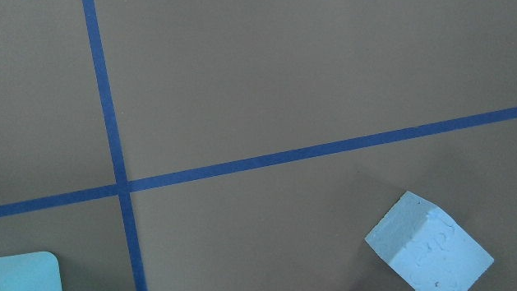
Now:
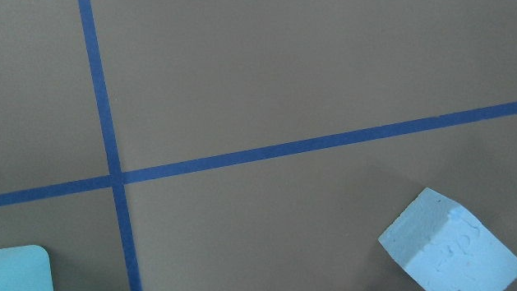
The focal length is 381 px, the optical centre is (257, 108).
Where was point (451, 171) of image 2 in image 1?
[429, 175]
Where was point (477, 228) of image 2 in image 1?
[452, 227]
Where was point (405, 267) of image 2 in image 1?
[390, 263]
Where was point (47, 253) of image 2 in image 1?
[56, 259]
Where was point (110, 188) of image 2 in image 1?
[116, 196]
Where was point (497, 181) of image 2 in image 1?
[470, 184]
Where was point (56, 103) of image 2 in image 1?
[64, 116]
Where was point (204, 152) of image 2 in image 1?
[205, 161]
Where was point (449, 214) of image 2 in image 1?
[427, 215]
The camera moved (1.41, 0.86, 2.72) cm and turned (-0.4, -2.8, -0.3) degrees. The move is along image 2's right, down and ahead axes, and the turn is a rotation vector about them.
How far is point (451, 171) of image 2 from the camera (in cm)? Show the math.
Same point in image 1: (429, 175)
Lens distortion: small
Corrected for the turn = (429, 175) rotated by (0.4, 2.8, 0.3) degrees = (451, 175)
Parallax in y = 175 - 171 = 4 px, too small to triangulate
Depth by eye ≈ 31.6 cm
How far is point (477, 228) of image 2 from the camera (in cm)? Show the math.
Same point in image 1: (452, 227)
Lens distortion: small
Corrected for the turn = (452, 227) rotated by (0.4, 2.8, 0.3) degrees = (475, 228)
Parallax in x = 475 - 477 = -2 px, too small to triangulate
Depth by eye ≈ 25.9 cm
